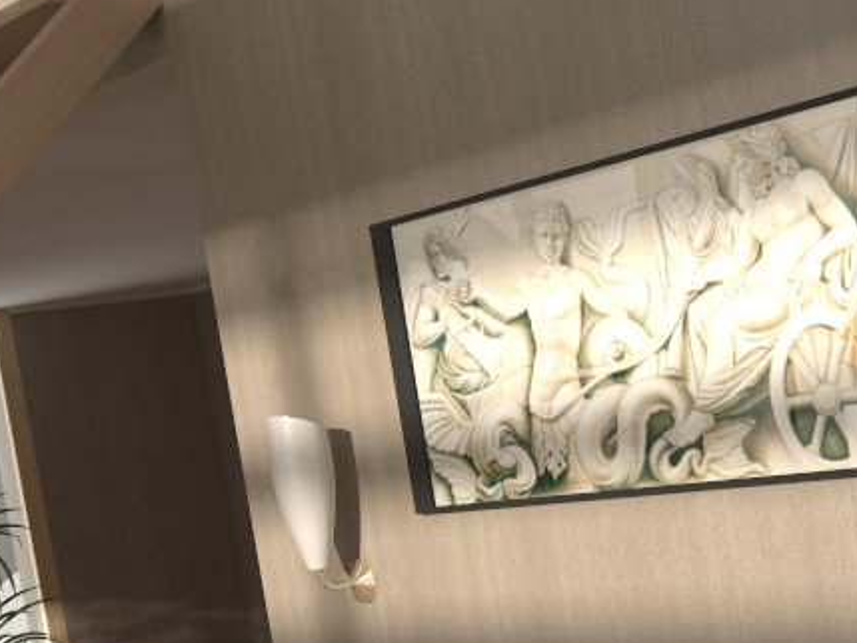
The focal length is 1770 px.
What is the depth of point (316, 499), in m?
3.036
